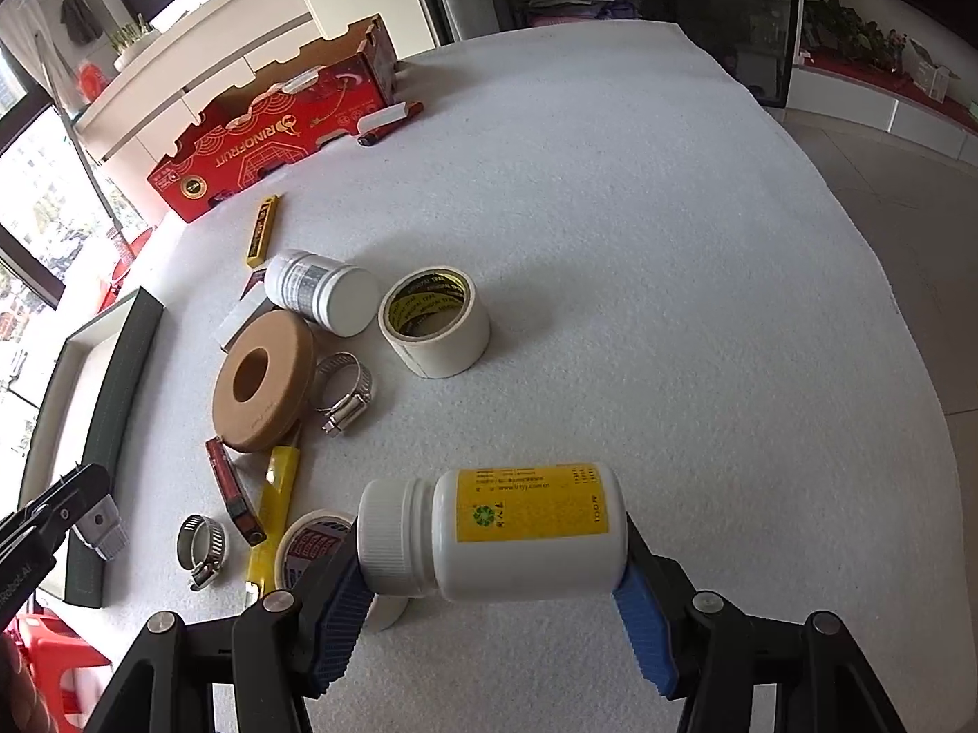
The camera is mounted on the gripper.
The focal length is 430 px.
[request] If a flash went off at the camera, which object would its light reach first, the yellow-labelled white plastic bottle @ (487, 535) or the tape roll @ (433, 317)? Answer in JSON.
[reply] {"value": "the yellow-labelled white plastic bottle"}
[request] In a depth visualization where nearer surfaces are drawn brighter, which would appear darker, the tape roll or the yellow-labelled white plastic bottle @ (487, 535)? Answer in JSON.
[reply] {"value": "the tape roll"}
